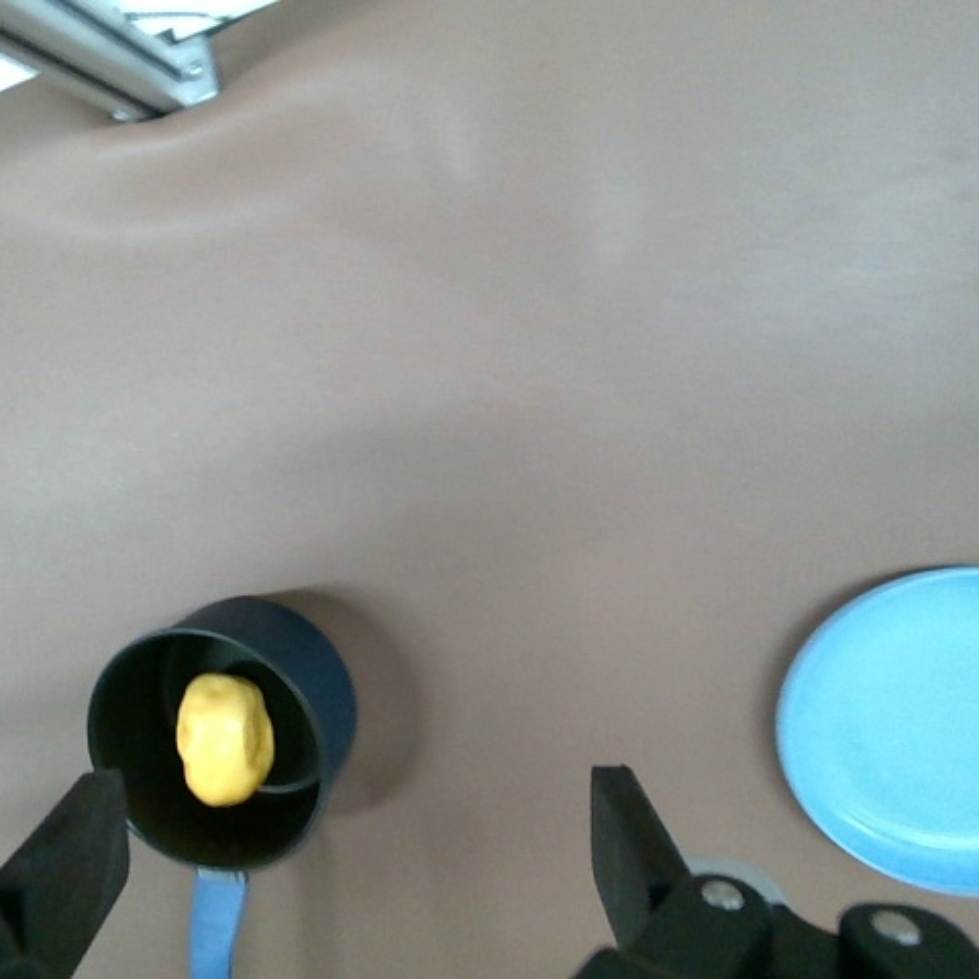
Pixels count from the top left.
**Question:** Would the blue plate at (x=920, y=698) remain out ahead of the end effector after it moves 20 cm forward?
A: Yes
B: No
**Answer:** A

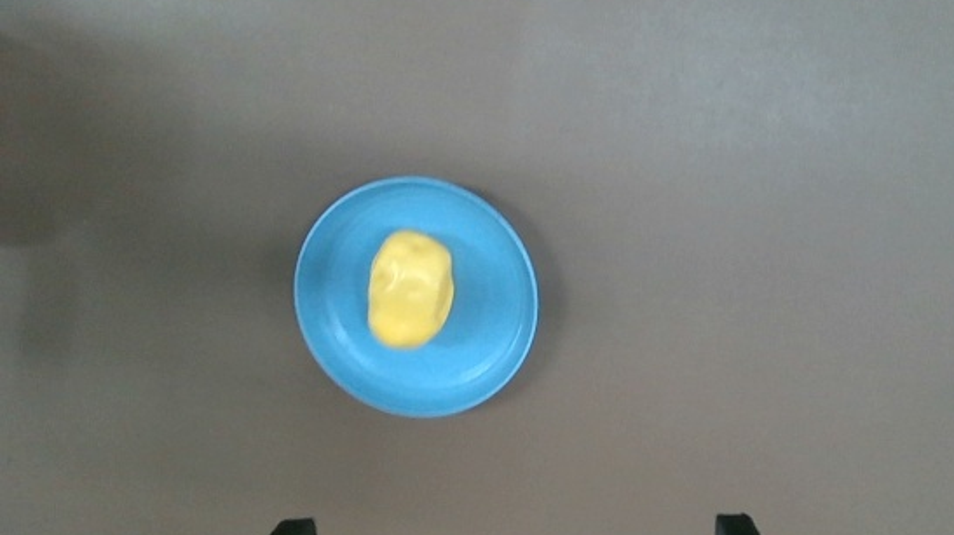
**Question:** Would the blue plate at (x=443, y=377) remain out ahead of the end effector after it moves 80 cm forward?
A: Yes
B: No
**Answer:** B

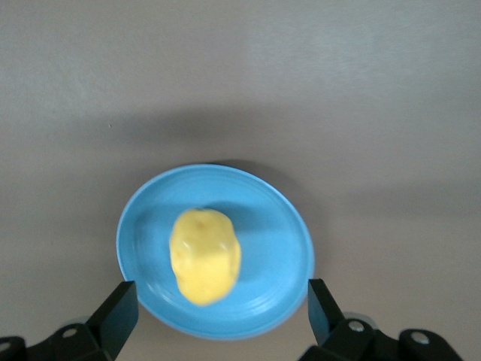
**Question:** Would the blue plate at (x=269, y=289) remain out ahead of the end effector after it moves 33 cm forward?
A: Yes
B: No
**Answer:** B

